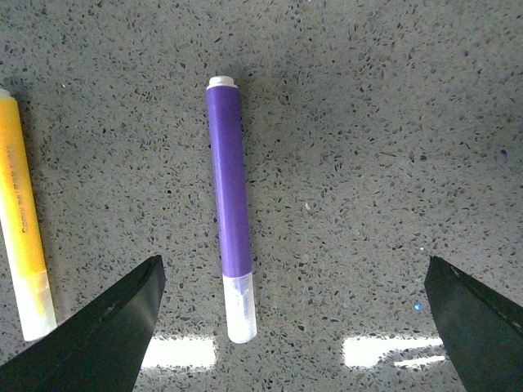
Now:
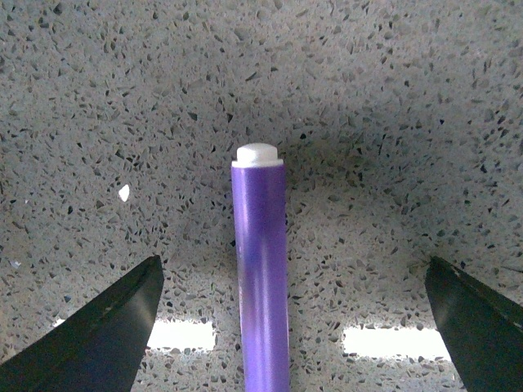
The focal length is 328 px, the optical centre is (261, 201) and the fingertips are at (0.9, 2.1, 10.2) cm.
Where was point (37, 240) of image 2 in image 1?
[82, 152]
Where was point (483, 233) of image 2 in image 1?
[366, 131]
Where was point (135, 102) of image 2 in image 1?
[147, 58]
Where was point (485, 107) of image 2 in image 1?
[358, 51]
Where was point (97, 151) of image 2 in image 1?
[123, 90]
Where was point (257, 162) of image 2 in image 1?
[221, 83]
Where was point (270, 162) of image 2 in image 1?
[229, 84]
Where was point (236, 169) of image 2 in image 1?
[208, 90]
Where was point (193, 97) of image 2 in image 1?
[182, 54]
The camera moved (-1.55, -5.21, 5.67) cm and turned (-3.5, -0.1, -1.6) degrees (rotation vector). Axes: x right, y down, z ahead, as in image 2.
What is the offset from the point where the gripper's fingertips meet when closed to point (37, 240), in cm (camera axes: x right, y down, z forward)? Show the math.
Match in image 1: (82, 152)
Lens distortion: small
Without the rotation = (82, 152) rotated by (3.5, 0.1, 1.6) degrees = (82, 126)
Disparity in y = 126 - 240 = -114 px
Pixels from centre = 126 - 201 = -75 px
Depth = (focal length * move down - pixels from centre * move ahead) / disparity = (328 * (-5.21) - (-75) * 5.67) / (-114) = (-1708.88 - (-425.25)) / (-114) = -1283.63 / (-114) = 11.3 cm
Right of the camera = (x - centre x) * depth / focal length = (37 - 261) * 11.3 / 328 = -7.7 cm
Down from the camera = (y - centre y) * depth / focal length = (240 - 201) * 11.3 / 328 = 1.3 cm
Offset = (right, down, depth) - fingertips = (-7.7, 1.3, 11.3) - (0.9, 2.1, 10.2) = (-8.6, -0.8, 1.1) cm
Between the fingers? no
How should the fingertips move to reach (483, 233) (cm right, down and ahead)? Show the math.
Match in image 1: (366, 131)
Lens distortion: small
Without the rotation = (366, 131) rotated by (3.5, 0.1, 1.6) degrees = (370, 113)
Disparity in y = 113 - 233 = -120 px
Pixels from centre = 113 - 201 = -88 px
Depth = (focal length * move down - pixels from centre * move ahead) / disparity = (328 * (-5.21) - (-88) * 5.67) / (-120) = (-1708.88 - (-498.96)) / (-120) = -1209.92 / (-120) = 10.1 cm
Right of the camera = (x - centre x) * depth / focal length = (483 - 261) * 10.1 / 328 = 6.8 cm
Down from the camera = (y - centre y) * depth / focal length = (233 - 201) * 10.1 / 328 = 1.0 cm
Offset = (right, down, depth) - fingertips = (6.8, 1.0, 10.1) - (0.9, 2.1, 10.2) = (5.9, -1.1, -0.1) cm
Between the fingers? no
